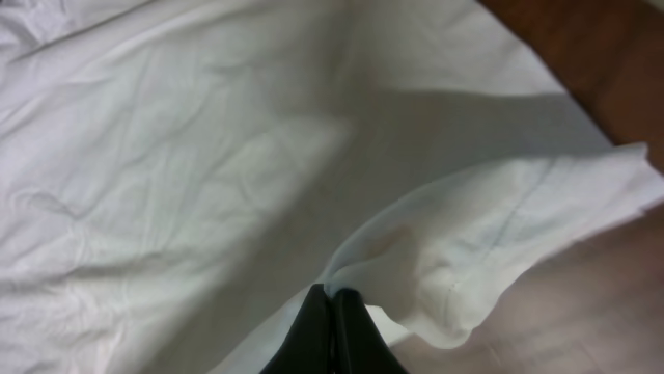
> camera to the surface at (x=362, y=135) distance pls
17.1 centimetres.
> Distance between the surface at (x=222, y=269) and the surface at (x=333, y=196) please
8.8 centimetres.
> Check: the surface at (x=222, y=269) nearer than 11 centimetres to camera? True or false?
False.
